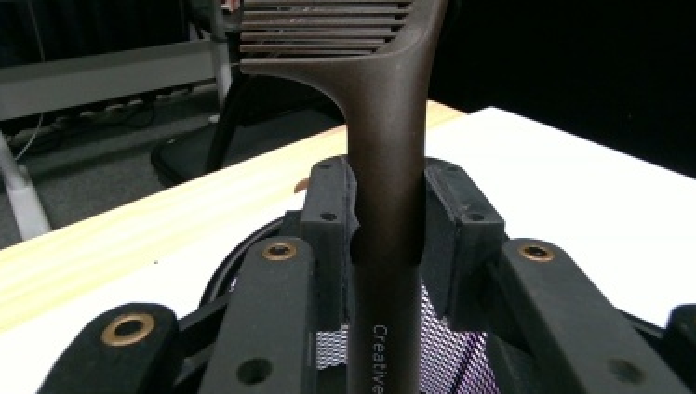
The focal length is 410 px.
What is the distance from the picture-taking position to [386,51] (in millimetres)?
93

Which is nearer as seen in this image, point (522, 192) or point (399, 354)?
point (399, 354)

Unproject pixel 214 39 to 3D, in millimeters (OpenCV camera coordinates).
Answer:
(-491, -581, 1492)

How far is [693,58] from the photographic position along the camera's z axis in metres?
0.77

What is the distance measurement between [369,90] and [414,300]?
0.175 ft

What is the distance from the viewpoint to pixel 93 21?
1537mm

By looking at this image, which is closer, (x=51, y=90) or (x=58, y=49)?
(x=51, y=90)

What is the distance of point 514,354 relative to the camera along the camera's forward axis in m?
0.07

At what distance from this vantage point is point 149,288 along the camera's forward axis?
0.23 meters

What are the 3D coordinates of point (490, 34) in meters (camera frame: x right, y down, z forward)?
(0.402, -0.459, 1.120)

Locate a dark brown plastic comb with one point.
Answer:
[386,155]

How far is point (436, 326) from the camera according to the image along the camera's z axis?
149 millimetres

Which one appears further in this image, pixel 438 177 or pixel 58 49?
pixel 58 49

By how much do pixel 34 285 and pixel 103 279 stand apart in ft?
0.13

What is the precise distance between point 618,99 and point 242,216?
3.108 feet

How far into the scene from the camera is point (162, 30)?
5.606 ft

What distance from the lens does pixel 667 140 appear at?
2.781 ft

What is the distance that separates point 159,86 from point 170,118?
0.36m
